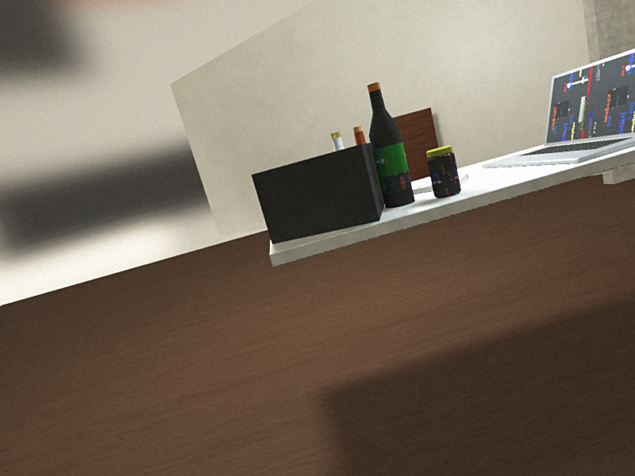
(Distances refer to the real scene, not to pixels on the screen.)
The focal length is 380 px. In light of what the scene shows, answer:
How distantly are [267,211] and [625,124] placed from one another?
950 mm

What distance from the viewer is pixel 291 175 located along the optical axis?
0.845 m

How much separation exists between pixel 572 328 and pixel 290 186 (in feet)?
3.693

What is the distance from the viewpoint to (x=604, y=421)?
2.978 ft

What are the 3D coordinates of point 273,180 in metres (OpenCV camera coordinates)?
(-0.100, -0.131, 0.858)

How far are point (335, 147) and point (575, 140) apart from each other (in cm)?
71.7

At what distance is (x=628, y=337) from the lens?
3.860 ft

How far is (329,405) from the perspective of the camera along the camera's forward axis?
124.2 centimetres

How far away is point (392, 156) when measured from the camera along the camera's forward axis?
908 millimetres

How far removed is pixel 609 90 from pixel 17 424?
256.8 cm

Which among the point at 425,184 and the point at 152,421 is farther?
the point at 152,421

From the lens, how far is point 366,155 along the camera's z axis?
845 mm

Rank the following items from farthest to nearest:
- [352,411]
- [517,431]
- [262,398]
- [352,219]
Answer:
1. [262,398]
2. [352,411]
3. [517,431]
4. [352,219]

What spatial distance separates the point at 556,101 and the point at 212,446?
60.92 inches

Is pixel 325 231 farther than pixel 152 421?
No

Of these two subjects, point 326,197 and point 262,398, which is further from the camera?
point 262,398

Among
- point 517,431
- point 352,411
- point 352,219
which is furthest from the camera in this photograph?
point 352,411

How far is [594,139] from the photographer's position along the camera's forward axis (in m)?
1.062

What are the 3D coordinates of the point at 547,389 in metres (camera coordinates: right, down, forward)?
(0.645, 0.424, 1.058)

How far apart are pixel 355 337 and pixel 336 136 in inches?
34.97

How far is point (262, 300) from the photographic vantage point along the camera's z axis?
2.479 m

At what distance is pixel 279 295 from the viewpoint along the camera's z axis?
8.145 ft

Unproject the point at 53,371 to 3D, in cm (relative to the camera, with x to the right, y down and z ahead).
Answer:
(-155.8, 78.9, 222.5)
